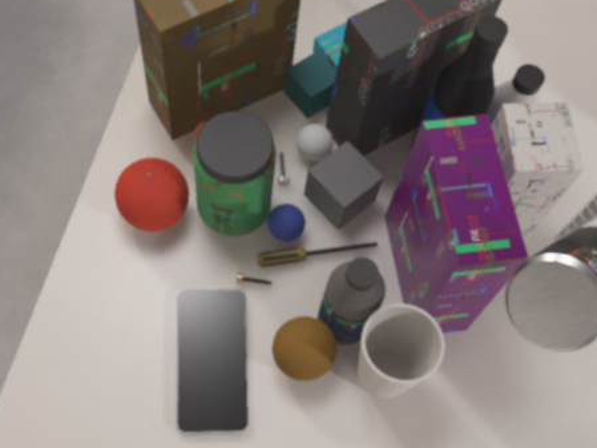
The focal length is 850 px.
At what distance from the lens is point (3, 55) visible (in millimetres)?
1922

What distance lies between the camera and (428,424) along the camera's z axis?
881 millimetres

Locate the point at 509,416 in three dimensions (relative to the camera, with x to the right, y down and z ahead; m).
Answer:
(0.221, 0.202, 0.892)

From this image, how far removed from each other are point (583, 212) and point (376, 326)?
26.5cm

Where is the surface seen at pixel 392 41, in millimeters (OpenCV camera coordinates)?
(91, -176, 831)

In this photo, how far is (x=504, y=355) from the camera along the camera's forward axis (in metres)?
0.920

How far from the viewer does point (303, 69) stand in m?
1.000

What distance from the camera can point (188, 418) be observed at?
85.5cm

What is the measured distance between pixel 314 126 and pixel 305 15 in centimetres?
19.5

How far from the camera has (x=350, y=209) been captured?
93.6cm

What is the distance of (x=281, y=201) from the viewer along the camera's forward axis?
97.8cm

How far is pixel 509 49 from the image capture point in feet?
3.588

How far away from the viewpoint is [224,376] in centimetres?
87.6

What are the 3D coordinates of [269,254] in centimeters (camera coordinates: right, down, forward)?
(-3.2, 3.4, 93.0)
